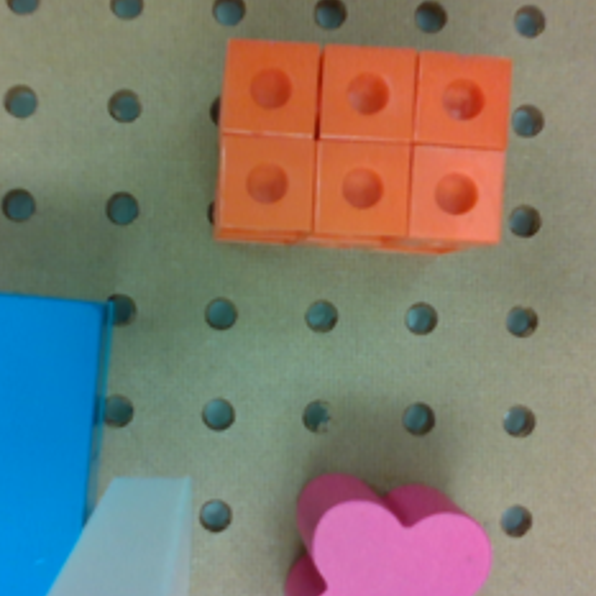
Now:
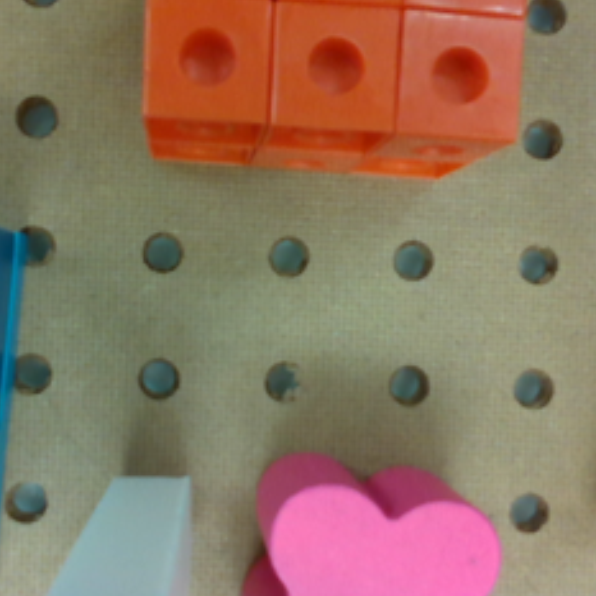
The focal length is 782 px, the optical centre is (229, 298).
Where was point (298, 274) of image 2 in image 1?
[328, 330]
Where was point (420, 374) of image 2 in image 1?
[428, 410]
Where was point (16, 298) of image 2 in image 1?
[108, 352]
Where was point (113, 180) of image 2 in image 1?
[182, 257]
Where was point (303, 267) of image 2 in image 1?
[333, 324]
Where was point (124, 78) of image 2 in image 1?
[190, 176]
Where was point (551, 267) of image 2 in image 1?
[532, 322]
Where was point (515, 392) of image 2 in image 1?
[504, 424]
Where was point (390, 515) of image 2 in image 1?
[405, 524]
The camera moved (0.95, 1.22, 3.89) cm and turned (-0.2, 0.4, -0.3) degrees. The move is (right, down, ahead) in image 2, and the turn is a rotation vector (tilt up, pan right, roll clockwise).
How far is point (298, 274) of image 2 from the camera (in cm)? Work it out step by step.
In image 1: (328, 330)
Lens distortion: small
Corrected for the turn = (328, 330) rotated by (0.2, -0.4, 0.3) degrees = (322, 328)
Shift in y = 328 - 274 = 54 px
Pixels from centre = 328 - 298 = 30 px
Depth = (focal length * move down - pixels from centre * move ahead) / shift = (782 * 1.22 - 30 * 3.89) / 54 = (954.04 - 116.7) / 54 = 837.34 / 54 = 15.5 cm
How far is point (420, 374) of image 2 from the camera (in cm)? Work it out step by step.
In image 1: (428, 410)
Lens distortion: small
Corrected for the turn = (428, 410) rotated by (0.2, -0.4, 0.3) degrees = (422, 408)
Shift in y = 408 - 374 = 34 px
Pixels from centre = 408 - 298 = 110 px
Depth = (focal length * move down - pixels from centre * move ahead) / shift = (782 * 1.22 - 110 * 3.89) / 34 = (954.04 - 427.9) / 34 = 526.14 / 34 = 15.5 cm
